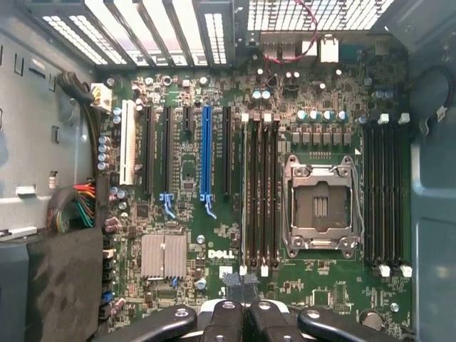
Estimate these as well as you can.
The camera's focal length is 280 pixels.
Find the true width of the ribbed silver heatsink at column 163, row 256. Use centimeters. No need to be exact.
4 centimeters
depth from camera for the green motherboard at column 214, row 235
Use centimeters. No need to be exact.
29 centimeters
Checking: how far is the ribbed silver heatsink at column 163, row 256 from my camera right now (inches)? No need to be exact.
11 inches
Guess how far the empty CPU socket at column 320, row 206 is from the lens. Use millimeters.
283 millimeters
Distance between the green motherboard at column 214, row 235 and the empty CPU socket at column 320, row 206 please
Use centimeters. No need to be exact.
11 centimeters
